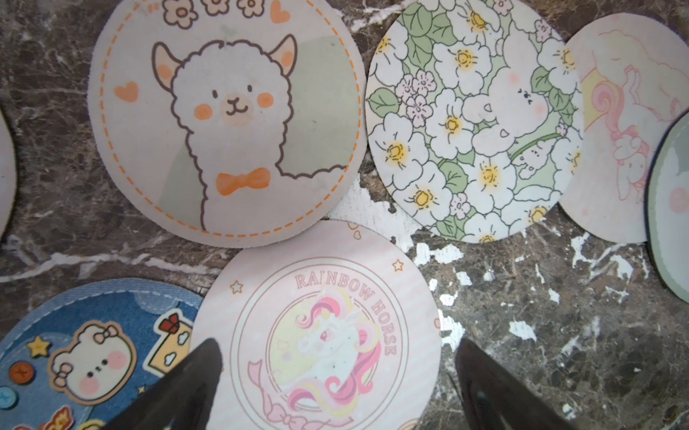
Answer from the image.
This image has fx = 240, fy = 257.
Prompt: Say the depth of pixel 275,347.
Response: 16.9 cm

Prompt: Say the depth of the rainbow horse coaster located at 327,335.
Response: 17.4 cm

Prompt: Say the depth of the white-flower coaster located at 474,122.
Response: 18.6 cm

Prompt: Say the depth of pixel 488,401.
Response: 7.6 cm

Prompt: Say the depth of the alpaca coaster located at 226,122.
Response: 16.0 cm

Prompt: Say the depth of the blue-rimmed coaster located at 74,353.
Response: 15.2 cm

